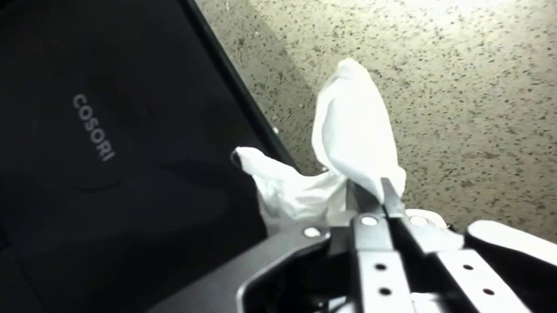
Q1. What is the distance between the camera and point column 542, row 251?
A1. 106mm

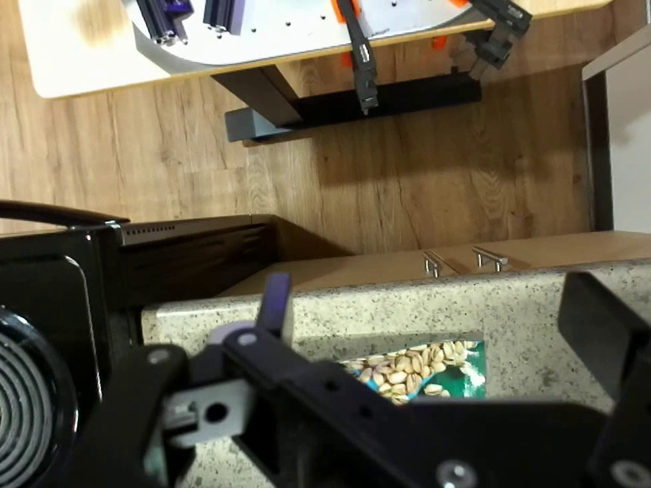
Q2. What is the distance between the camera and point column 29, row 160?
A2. 1400mm

